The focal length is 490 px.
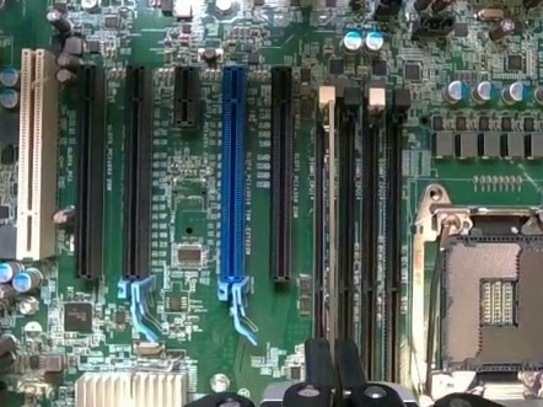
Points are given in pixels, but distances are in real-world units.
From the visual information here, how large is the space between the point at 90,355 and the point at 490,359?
0.571ft

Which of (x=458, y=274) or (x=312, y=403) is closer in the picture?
(x=312, y=403)

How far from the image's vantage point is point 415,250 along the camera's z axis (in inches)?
8.27

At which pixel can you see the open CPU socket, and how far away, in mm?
(500, 290), 210 mm

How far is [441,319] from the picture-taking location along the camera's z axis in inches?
8.28

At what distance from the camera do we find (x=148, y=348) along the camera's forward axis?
21.3 centimetres

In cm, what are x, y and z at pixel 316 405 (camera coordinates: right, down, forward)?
(0.9, 4.0, 9.8)

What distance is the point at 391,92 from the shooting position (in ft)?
0.686

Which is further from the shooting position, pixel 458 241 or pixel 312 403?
pixel 458 241

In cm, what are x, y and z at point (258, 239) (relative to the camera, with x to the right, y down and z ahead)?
(-0.5, 1.5, 21.2)

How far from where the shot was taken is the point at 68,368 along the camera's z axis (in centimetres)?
21.6

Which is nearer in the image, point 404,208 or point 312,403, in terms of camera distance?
point 312,403

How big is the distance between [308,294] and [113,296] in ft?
0.278

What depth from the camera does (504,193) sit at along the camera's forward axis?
0.685 feet

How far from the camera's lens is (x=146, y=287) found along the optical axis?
209 mm

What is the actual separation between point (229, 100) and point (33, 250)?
100mm

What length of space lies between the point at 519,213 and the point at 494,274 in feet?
0.095

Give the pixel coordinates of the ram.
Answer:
[332, 280]

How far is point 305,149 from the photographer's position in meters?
0.210
